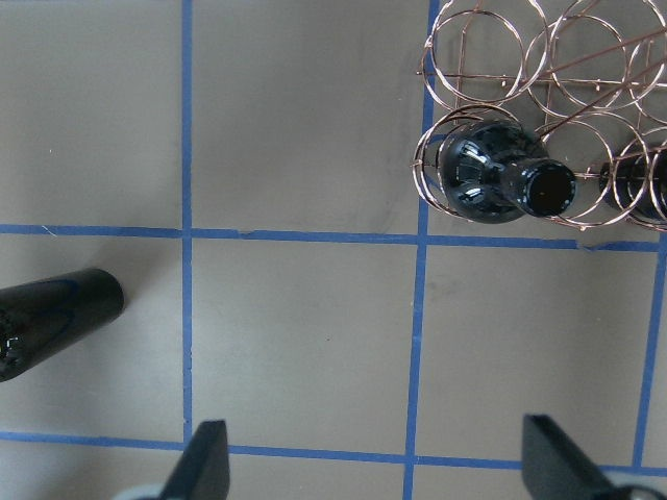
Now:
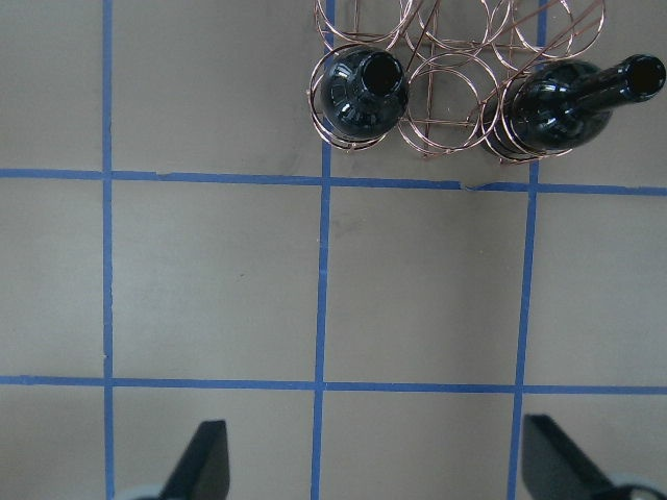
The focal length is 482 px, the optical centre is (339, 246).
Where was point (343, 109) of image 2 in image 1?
[468, 192]
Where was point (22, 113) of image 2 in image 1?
[98, 167]
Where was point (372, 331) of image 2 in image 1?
[471, 404]
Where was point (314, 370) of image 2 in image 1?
[404, 442]
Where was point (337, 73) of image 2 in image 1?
[465, 152]
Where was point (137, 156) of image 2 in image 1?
[217, 213]
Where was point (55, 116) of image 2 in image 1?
[132, 170]
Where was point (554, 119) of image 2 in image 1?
out of view
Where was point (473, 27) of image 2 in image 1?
[598, 63]
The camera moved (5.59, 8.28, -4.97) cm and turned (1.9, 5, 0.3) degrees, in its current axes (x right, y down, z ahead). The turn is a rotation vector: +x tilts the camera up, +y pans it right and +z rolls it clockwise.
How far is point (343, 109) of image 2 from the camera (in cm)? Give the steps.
In image 1: (468, 192)
Lens distortion: small
Without the rotation = (468, 192) rotated by (-1.9, -5, -0.3) degrees = (423, 208)
Disparity in y = 208 - 109 = 99 px
Pixels from centre = 208 - 246 = -38 px
Depth = (focal length × move down - pixels from centre × move ahead) / disparity = (482 × 8.28 - (-38) × (-4.97)) / 99 = (3990.96 - 188.86) / 99 = 3802.1 / 99 = 38.4 cm
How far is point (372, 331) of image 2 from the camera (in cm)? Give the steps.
In image 1: (471, 404)
Lens distortion: small
Without the rotation = (471, 404) rotated by (-1.9, -5, -0.3) degrees = (429, 418)
Disparity in y = 418 - 331 = 87 px
Pixels from centre = 418 - 246 = 172 px
Depth = (focal length × move down - pixels from centre × move ahead) / disparity = (482 × 8.28 - 172 × (-4.97)) / 87 = (3990.96 - (-854.84)) / 87 = 4845.8 / 87 = 55.7 cm
